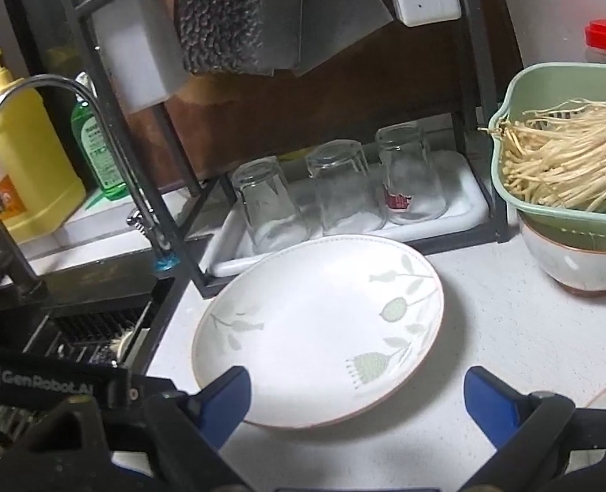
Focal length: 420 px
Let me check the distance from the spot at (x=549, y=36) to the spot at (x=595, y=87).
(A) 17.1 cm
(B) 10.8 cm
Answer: A
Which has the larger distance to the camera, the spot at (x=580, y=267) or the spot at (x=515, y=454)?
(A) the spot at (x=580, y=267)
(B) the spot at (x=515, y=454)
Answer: A
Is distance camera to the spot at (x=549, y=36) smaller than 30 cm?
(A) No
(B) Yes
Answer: A
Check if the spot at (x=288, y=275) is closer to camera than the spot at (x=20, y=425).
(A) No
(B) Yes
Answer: B
